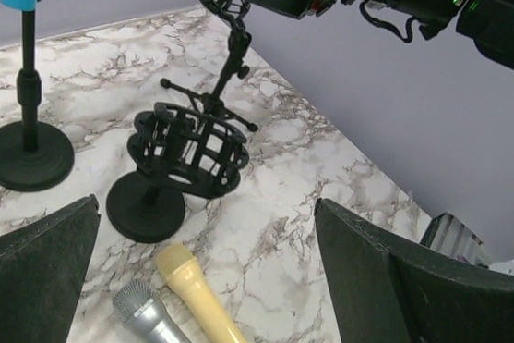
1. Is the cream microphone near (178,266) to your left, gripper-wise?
Yes
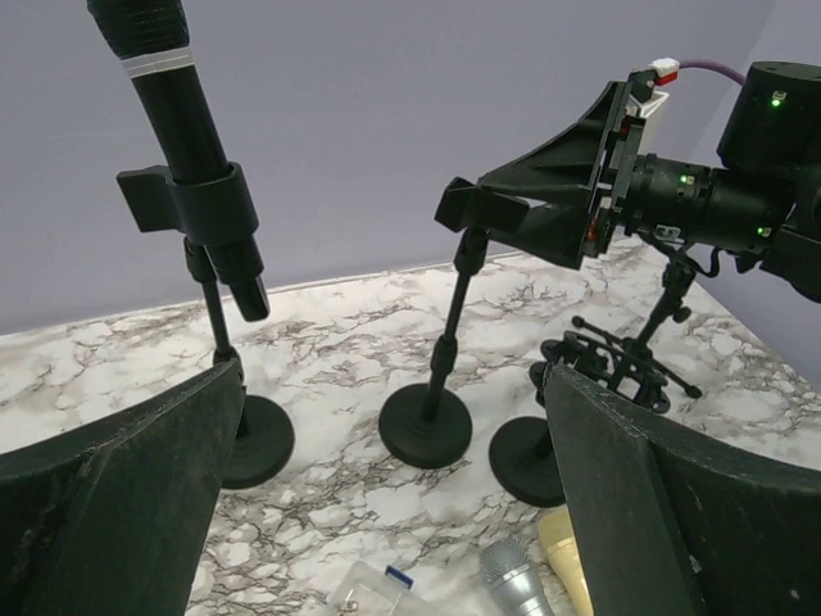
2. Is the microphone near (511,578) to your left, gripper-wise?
No
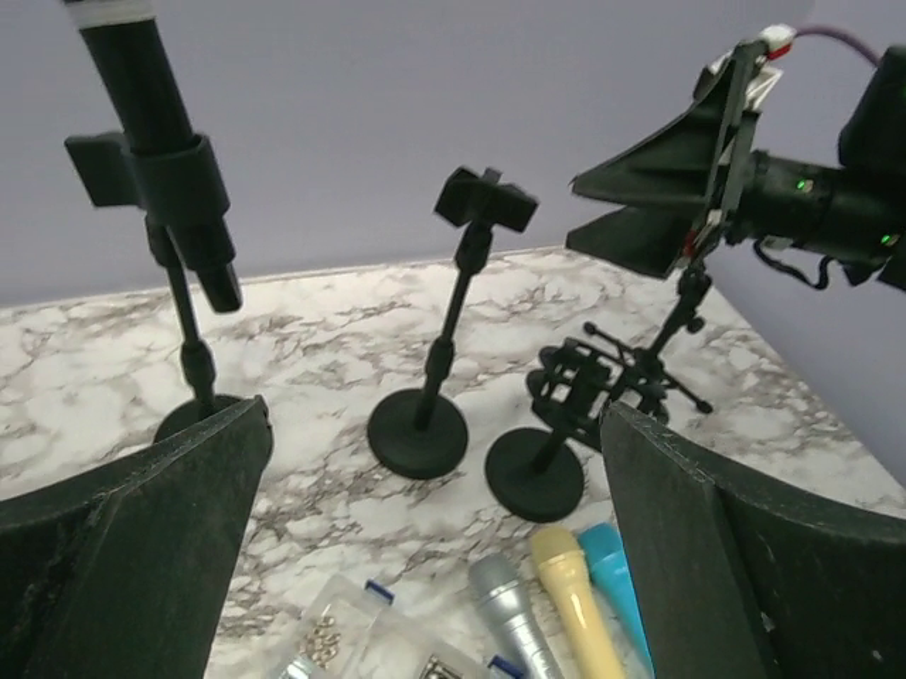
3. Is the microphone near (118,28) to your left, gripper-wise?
Yes
